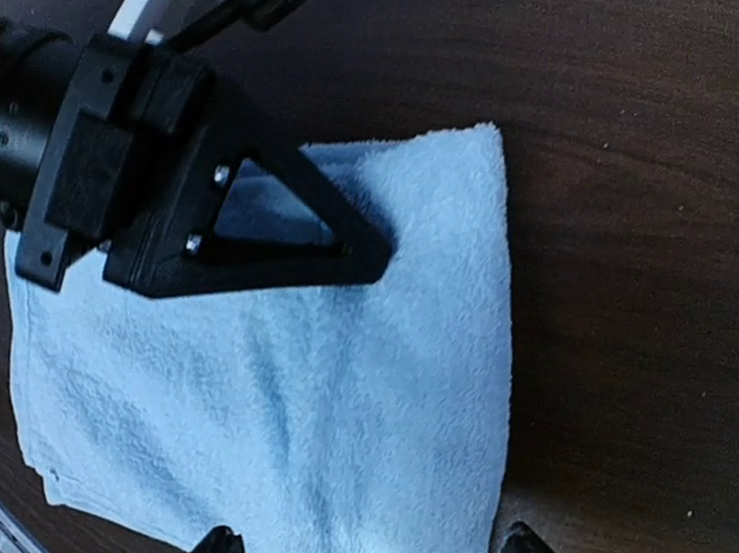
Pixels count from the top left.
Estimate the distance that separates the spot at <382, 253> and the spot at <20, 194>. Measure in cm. 11.8 centimetres
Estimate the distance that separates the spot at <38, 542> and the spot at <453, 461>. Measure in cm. 29.9 centimetres
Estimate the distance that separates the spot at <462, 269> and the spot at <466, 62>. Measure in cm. 9.5 centimetres
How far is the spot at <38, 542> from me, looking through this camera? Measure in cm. 23.9 centimetres
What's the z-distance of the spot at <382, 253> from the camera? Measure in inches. 6.2 inches
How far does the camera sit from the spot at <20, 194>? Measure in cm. 11.7 centimetres
